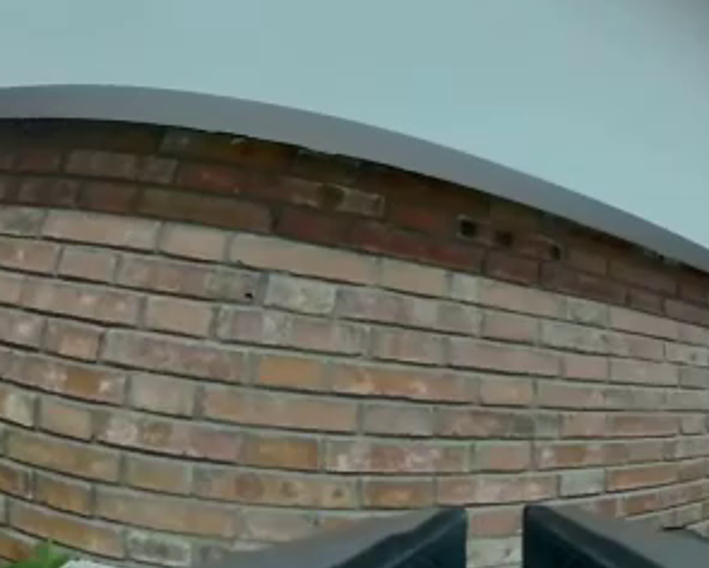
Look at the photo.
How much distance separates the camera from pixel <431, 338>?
584 millimeters.
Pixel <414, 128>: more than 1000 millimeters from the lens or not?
No.
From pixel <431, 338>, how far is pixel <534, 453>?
282 millimeters.
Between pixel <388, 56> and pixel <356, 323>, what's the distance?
421 millimeters.
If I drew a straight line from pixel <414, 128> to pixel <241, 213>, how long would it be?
303 millimeters.
